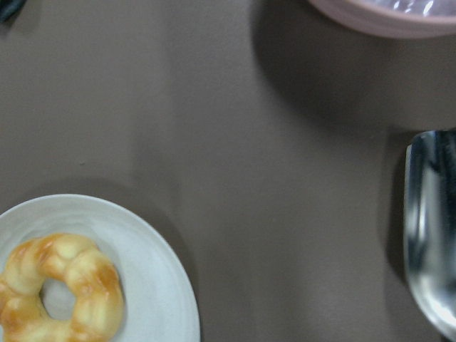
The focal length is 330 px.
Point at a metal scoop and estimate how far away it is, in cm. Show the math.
Position in the image: (429, 214)
Edge pixels: (429, 131), (429, 320)
Apparent size = 320 - 131 = 189 px
Actual size ≈ 13.1 cm
Distance from the camera = focal length × actual size / apparent size = 330 × 13.1 / 189 = 22.9 cm
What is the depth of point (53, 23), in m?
0.284
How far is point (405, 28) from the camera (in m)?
0.178
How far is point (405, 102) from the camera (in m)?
0.253
